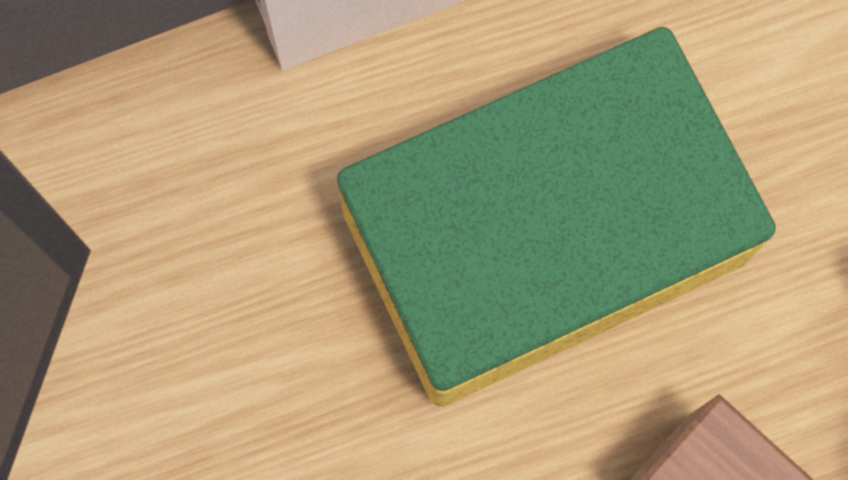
Prompt: How far does the camera sit from the sponge located at column 552, row 214?
Response: 42.0cm.

Prompt: Which one is closer to the lens, point column 6, row 241 or point column 311, row 42, in this image?
Response: Point column 6, row 241.

Prompt: For this image, determine the depth of point column 476, row 187.
Response: 42.2cm.

Prompt: How far are the sponge located at column 552, row 214 and point column 476, row 187 from each other?
Response: 2.2cm.

Prompt: Please determine how far apart point column 6, row 241 and point column 311, row 42 are.
Response: 17.6cm.

Prompt: From point column 87, row 279, how far is point column 52, row 189?
Response: 3.0cm.

Prompt: How far is point column 625, row 370 from where the picture was taken?
Response: 45.2cm.

